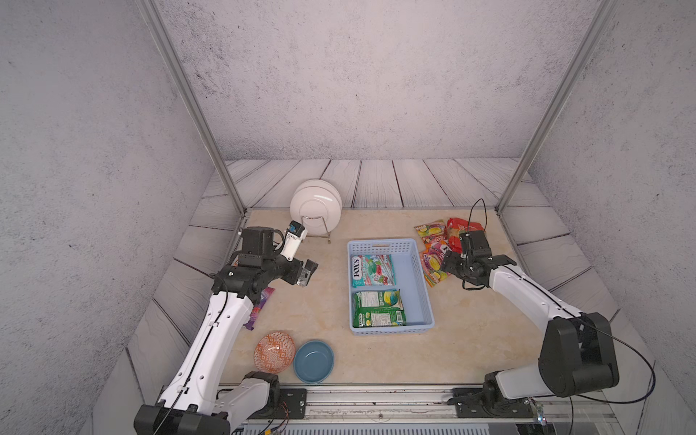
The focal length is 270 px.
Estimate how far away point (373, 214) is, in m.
1.223
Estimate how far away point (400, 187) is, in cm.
117.7
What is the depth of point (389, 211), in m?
1.240
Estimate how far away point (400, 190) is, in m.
1.193
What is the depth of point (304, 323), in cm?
90.2
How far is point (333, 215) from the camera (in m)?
1.057
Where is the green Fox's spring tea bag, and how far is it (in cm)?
(380, 308), 87.8 cm
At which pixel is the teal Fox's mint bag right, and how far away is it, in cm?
(373, 269), 100.3 cm
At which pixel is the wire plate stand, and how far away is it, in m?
(328, 235), 1.106 m
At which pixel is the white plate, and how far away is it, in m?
(316, 204), 1.029 m
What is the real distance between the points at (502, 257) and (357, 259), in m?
0.514
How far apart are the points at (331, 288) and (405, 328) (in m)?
0.296
